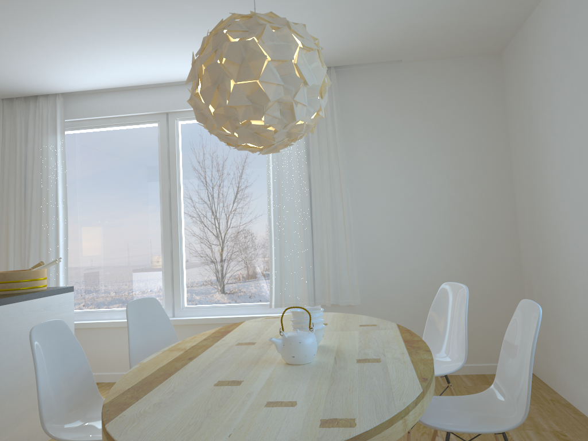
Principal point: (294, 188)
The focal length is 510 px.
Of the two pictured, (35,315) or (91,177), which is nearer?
(35,315)

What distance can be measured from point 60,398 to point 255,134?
1393 mm

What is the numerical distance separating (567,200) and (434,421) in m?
1.93

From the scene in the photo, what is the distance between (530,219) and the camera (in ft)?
13.0

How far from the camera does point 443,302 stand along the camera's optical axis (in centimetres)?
297

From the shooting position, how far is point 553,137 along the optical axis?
339 centimetres

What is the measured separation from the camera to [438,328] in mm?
2953

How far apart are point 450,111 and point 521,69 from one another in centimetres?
69

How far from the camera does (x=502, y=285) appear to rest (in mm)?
4254

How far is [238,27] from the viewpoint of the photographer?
6.81 ft

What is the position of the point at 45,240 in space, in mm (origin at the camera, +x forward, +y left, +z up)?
(4725, 2309, -488)

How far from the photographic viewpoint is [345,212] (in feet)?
14.4

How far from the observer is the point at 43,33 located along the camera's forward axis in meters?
3.51

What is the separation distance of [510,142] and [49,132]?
13.8 feet

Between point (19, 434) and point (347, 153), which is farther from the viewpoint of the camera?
point (347, 153)

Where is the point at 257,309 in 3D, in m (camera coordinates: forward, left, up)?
(4.56, 0.33, -1.08)

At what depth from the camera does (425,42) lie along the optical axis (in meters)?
4.06

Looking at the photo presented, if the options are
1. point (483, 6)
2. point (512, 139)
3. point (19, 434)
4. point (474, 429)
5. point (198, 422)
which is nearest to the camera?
point (198, 422)

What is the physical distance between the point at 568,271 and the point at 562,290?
19cm

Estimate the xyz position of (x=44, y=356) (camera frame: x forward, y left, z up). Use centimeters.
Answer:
(214, 105, -71)

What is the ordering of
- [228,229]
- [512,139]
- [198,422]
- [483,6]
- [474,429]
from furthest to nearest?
[228,229], [512,139], [483,6], [474,429], [198,422]

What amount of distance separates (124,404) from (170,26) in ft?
8.73
